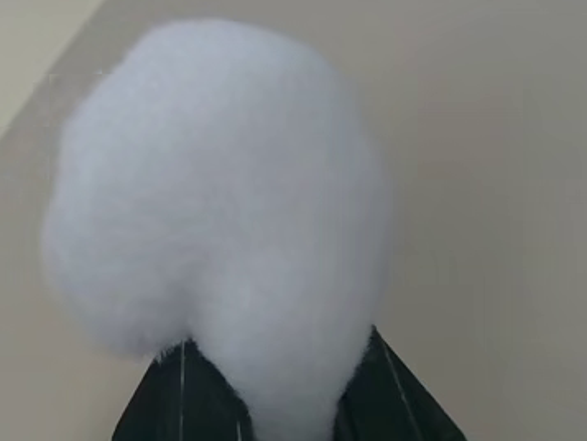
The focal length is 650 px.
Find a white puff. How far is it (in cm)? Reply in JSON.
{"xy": [219, 209], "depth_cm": 7.0}
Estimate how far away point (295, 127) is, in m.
0.07
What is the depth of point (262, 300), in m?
0.07
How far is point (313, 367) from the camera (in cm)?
6.6
